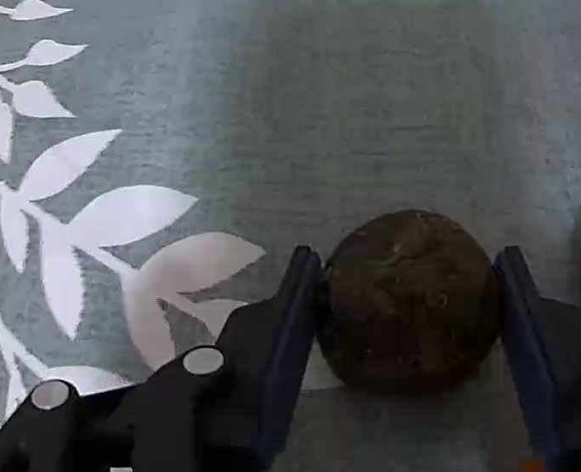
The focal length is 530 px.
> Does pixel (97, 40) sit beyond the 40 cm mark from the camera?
no
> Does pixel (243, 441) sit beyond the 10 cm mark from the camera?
no
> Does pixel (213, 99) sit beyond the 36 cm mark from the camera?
no
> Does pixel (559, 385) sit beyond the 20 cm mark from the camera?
no
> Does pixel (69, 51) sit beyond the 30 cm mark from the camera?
no
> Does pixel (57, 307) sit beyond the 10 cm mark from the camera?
yes
